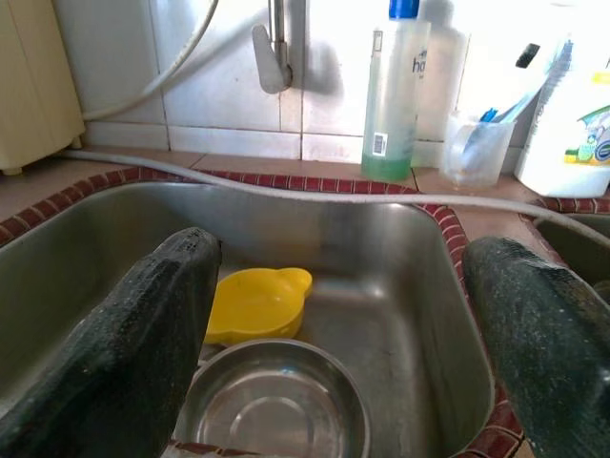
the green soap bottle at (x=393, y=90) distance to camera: 409 millimeters
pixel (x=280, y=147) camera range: 520 millimeters
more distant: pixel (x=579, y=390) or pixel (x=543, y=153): pixel (x=543, y=153)
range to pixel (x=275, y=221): 460 millimeters
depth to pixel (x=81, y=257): 426 millimeters
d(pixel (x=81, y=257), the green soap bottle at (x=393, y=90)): 389 millimeters
